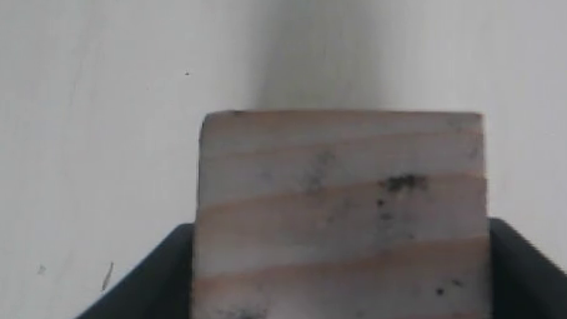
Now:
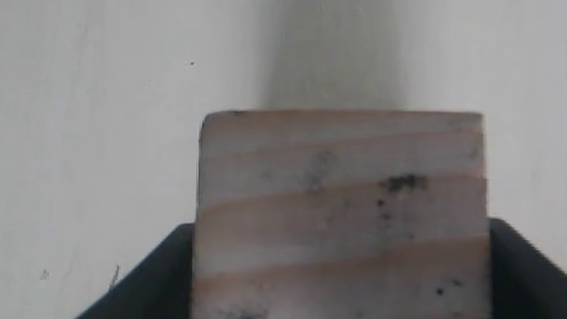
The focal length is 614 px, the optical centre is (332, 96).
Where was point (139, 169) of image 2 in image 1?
[134, 172]
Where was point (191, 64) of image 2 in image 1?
[186, 73]
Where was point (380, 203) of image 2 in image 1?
moved
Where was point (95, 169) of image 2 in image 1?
[91, 171]
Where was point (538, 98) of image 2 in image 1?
[508, 115]
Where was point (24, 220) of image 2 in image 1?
[21, 218]
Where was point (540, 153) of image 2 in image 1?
[508, 165]
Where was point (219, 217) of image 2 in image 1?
moved
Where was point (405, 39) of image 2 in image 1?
[387, 56]
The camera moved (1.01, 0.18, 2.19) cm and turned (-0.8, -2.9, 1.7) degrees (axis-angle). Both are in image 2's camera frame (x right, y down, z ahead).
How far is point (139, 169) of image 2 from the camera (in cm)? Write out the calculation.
Same point in image 1: (134, 172)
Lens distortion: small
With the camera's turn undone = (134, 172) rotated by (0.8, 2.9, -1.7) degrees = (170, 168)
Disparity in x = 170 − 139 = 31 px
Pixels from centre = 170 − 332 = -162 px
Depth = (focal length × move right − pixels from centre × move ahead) / disparity = (614 × 1.01 − (-162) × 2.19) / 31 = (620.14 − (-354.78)) / 31 = 974.92 / 31 = 31.4 cm
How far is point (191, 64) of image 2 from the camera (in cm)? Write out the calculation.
Same point in image 1: (186, 73)
Lens distortion: small
With the camera's turn undone = (186, 73) rotated by (0.8, 2.9, -1.7) degrees = (218, 69)
Disparity in x = 218 − 191 = 27 px
Pixels from centre = 218 − 332 = -114 px
Depth = (focal length × move right − pixels from centre × move ahead) / disparity = (614 × 1.01 − (-114) × 2.19) / 27 = (620.14 − (-249.66)) / 27 = 869.8 / 27 = 32.2 cm
